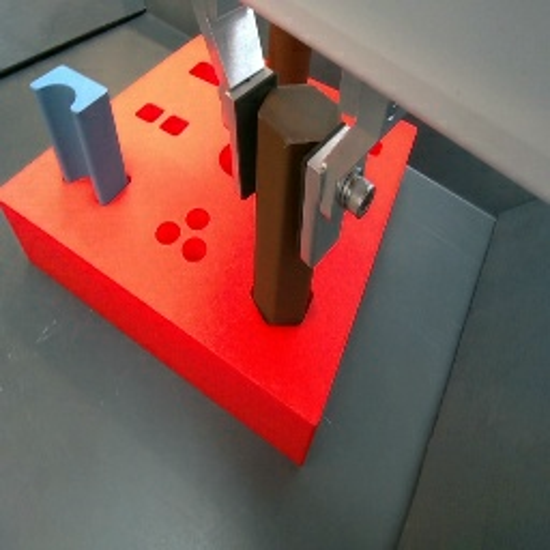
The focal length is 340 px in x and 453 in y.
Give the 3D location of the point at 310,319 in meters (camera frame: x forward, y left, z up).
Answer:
(0.182, -0.023, -0.018)

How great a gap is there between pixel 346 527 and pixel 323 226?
12.8 cm

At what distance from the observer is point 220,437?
0.645 ft

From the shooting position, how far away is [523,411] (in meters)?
0.177

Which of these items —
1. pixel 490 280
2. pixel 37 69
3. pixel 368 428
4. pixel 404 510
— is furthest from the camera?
pixel 37 69

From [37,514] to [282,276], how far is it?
0.155 metres

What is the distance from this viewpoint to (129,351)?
0.218 metres

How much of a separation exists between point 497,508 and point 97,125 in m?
0.249

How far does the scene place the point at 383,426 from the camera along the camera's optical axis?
0.208m

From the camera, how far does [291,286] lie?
0.162 metres

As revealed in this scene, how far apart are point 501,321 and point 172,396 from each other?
0.726 feet

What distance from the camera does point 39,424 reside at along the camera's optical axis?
19.1 cm

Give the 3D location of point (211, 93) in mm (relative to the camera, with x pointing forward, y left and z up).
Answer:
(285, 49, 116)

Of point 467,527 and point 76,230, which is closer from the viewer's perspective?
point 467,527

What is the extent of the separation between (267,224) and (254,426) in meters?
0.096

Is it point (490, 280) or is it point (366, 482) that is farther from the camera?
point (490, 280)

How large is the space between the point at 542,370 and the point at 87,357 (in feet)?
0.888

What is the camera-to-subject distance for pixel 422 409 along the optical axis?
8.50 inches

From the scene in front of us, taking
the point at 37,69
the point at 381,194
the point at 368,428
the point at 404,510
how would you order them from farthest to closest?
the point at 37,69 > the point at 381,194 > the point at 368,428 > the point at 404,510

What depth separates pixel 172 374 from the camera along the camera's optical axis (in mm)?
213

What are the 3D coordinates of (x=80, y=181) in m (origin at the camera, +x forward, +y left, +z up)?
(0.219, 0.124, 0.046)

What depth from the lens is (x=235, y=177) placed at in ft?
0.505

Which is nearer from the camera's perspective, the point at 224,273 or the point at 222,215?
the point at 224,273
